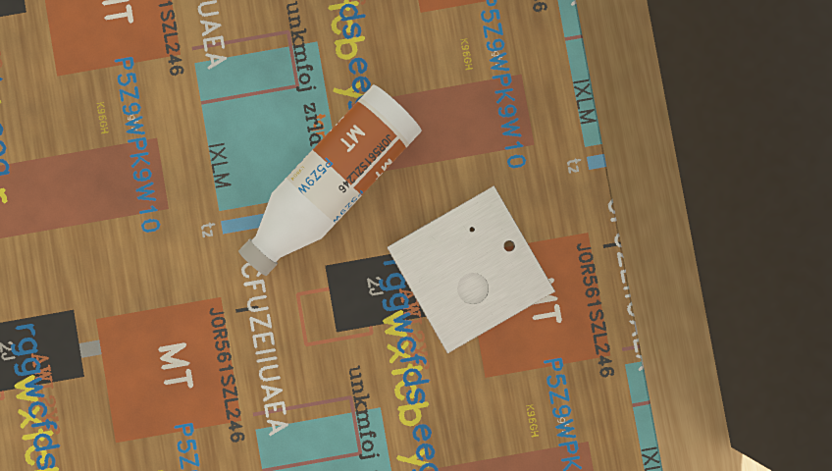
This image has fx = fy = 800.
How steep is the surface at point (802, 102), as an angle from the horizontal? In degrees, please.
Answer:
90
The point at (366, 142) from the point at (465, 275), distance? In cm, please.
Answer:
14.0
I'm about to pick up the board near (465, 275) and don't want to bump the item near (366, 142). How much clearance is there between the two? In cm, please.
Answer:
4.5
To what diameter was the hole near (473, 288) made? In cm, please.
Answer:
2.6
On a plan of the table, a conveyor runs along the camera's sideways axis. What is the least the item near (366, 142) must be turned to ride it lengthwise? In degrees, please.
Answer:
47
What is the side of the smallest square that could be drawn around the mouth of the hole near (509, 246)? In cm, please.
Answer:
0.9
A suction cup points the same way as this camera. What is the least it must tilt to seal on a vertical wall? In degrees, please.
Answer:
88
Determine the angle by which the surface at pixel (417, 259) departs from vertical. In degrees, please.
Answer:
90
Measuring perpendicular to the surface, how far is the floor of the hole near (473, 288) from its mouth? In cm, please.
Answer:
0.6
